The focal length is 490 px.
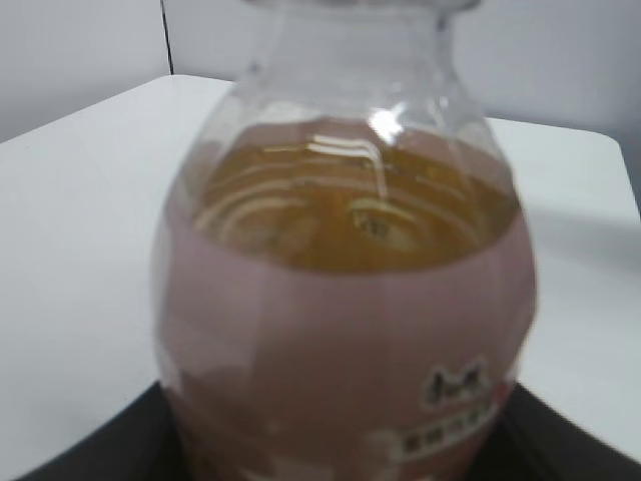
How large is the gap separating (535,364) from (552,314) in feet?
0.132

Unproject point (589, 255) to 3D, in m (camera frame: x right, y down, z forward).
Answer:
(0.162, 0.017, 0.303)

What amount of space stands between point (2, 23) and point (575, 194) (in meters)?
0.488

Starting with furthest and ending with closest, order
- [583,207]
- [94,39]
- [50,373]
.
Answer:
[94,39] > [583,207] > [50,373]

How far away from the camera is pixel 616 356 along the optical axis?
235 millimetres

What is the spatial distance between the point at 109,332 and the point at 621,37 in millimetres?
444

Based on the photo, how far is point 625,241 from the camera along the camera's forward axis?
31.7 centimetres

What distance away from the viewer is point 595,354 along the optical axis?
23.6 cm

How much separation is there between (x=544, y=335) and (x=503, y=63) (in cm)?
30.5

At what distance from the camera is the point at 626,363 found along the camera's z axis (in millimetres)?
232

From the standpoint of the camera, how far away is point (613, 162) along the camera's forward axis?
41.3 cm

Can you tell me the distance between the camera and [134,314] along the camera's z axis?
0.254 metres

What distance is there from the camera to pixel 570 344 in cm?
24.2

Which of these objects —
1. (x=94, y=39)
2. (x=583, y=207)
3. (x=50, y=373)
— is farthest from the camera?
(x=94, y=39)

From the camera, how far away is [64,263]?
0.285 meters

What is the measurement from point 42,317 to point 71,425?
72 mm

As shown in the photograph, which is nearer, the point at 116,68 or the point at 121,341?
the point at 121,341

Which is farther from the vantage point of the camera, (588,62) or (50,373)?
(588,62)

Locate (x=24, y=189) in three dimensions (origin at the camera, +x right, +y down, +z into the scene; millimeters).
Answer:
(-209, -26, 347)

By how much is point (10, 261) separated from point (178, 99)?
266 millimetres

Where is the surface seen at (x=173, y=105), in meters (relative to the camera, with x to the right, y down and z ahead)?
(-0.149, -0.120, 0.489)

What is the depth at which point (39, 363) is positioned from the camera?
0.226 meters

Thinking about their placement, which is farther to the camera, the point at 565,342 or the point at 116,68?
the point at 116,68
